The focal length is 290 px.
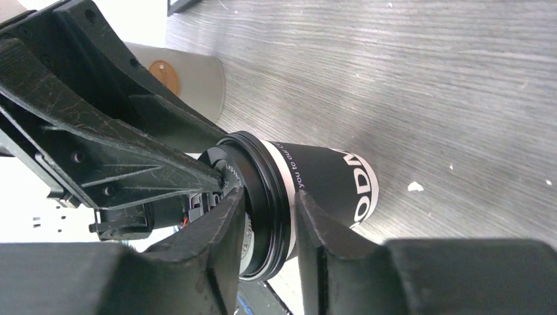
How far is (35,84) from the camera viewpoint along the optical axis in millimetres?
126

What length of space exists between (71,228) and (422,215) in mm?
443

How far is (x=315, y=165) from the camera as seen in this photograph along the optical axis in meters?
0.175

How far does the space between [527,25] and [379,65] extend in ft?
0.276

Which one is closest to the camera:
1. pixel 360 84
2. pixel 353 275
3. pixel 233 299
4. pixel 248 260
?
pixel 353 275

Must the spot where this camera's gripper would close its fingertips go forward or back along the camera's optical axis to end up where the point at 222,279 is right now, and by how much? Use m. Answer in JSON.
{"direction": "back", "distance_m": 0.050}

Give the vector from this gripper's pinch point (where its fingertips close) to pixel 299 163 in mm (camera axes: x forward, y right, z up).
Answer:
(18, 17, 17)

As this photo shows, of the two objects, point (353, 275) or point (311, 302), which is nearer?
point (353, 275)

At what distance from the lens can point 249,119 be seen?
352 millimetres

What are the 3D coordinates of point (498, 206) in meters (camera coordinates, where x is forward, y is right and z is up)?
(0.157, 0.125, -0.025)

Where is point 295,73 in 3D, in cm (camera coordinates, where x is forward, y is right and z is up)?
(28.3, 2.1, 8.8)

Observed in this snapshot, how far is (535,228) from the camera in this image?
146 mm

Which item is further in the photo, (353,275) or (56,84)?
(56,84)

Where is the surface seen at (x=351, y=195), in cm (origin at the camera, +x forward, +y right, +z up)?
(19.0, 5.1, -2.3)

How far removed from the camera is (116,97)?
17.8cm

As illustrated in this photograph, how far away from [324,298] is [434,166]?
5.65 inches

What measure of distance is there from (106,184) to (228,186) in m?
0.080

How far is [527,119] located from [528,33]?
0.144ft

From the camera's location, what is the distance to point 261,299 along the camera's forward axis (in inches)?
13.79

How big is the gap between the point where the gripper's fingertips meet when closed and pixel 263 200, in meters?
0.007

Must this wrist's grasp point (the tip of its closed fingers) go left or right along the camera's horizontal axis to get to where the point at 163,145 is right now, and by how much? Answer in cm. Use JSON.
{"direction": "left", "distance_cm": 6.0}

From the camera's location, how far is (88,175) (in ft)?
0.537

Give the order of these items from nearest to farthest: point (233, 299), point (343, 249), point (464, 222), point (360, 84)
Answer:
point (343, 249) → point (233, 299) → point (464, 222) → point (360, 84)

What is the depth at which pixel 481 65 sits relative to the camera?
6.32 inches

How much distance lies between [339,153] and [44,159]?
182mm

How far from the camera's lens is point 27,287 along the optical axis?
0.031 metres

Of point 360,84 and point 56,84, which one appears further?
point 360,84
